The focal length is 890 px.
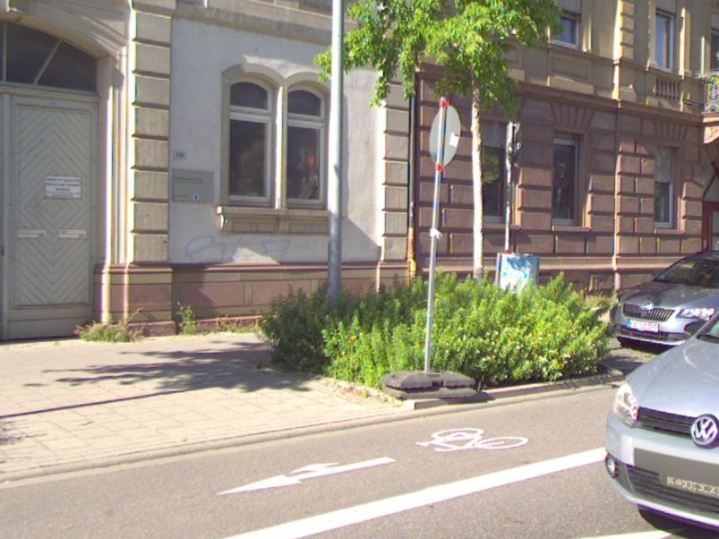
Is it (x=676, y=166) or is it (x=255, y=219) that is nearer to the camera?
(x=255, y=219)

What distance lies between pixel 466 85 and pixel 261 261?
4.11m

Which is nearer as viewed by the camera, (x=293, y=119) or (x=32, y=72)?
(x=32, y=72)

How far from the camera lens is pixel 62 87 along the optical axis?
12.1 metres

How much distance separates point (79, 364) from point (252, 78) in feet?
18.7

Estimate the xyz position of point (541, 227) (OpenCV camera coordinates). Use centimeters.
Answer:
(368, -80, 1778)

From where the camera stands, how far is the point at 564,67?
18181 mm

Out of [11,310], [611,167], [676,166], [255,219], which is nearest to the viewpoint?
[11,310]

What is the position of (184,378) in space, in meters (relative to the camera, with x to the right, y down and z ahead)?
(-1.80, 1.08, 9.23)

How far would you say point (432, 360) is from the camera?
29.7 ft

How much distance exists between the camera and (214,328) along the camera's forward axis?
1305cm

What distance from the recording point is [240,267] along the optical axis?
13436mm

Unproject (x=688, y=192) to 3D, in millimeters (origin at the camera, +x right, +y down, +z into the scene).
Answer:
(7890, -1796, 21065)

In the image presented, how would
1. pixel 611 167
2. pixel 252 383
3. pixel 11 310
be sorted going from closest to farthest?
pixel 252 383, pixel 11 310, pixel 611 167

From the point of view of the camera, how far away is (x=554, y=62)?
17.9 meters

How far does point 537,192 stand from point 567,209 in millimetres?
1472

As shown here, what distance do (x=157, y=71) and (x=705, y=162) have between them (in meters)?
14.4

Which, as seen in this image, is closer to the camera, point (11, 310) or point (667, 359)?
point (667, 359)

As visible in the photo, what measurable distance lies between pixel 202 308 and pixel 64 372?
3869 millimetres

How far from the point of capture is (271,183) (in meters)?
14.0

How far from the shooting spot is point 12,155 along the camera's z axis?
38.7 ft

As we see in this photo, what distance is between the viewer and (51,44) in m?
12.0

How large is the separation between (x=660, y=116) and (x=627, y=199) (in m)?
2.26
